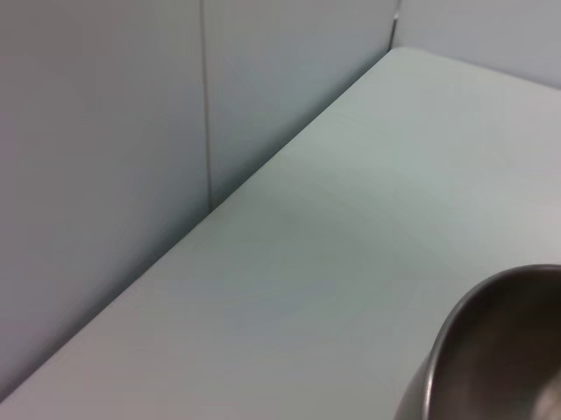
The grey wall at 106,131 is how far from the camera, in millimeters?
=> Roughly 341 mm
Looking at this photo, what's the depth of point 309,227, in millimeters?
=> Roughly 475 mm
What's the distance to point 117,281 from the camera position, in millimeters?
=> Roughly 422 mm
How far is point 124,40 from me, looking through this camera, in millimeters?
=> Roughly 320 mm
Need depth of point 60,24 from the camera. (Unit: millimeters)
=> Roughly 278 mm
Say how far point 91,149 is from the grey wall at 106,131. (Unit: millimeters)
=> Roughly 15 mm
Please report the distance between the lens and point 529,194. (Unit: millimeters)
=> Roughly 517 mm
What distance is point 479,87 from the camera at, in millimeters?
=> Roughly 660 mm
